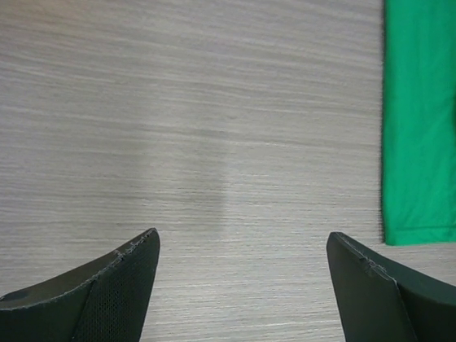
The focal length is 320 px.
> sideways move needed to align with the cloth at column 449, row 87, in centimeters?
That's 25 centimeters to the right.
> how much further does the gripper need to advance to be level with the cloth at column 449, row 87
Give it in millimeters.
The cloth at column 449, row 87: 271 millimeters.
